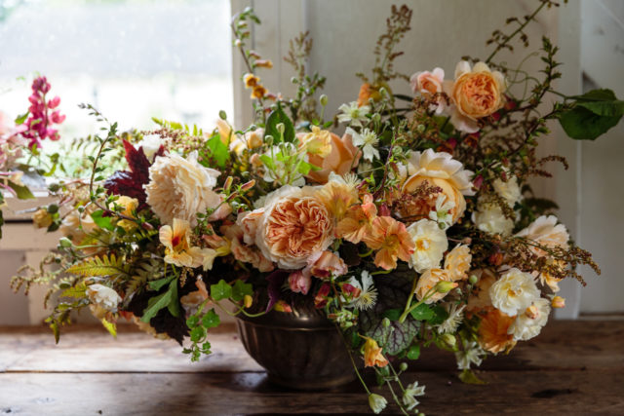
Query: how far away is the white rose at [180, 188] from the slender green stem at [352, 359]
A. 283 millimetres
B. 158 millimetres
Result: A. 283 millimetres
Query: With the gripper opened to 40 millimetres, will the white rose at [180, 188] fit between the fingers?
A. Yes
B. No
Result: B. No
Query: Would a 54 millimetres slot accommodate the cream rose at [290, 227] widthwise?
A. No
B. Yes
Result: A. No
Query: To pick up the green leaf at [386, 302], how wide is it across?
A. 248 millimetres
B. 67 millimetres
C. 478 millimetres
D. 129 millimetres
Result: B. 67 millimetres
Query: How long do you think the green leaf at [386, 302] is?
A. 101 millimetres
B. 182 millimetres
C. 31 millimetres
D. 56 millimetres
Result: A. 101 millimetres
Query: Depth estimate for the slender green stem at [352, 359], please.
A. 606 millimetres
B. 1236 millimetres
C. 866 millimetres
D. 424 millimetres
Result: C. 866 millimetres
